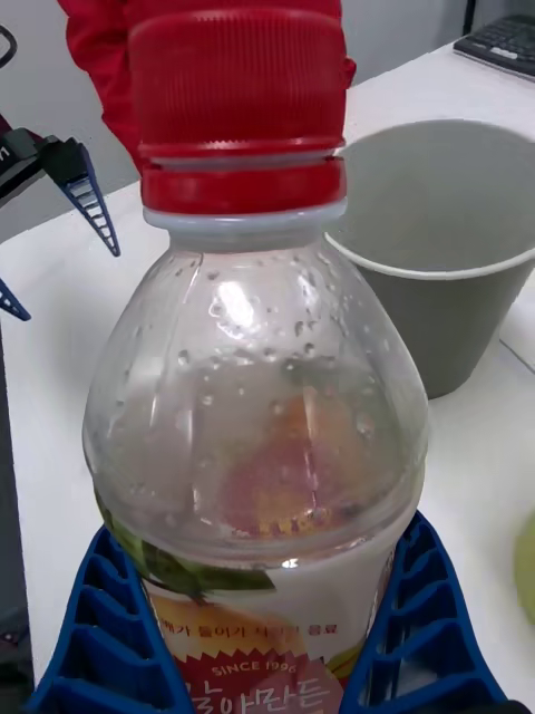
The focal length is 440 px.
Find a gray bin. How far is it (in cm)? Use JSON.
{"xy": [447, 245], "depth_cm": 49.3}
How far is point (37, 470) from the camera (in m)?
0.524
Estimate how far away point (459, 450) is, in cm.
45.5
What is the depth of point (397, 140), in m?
0.422
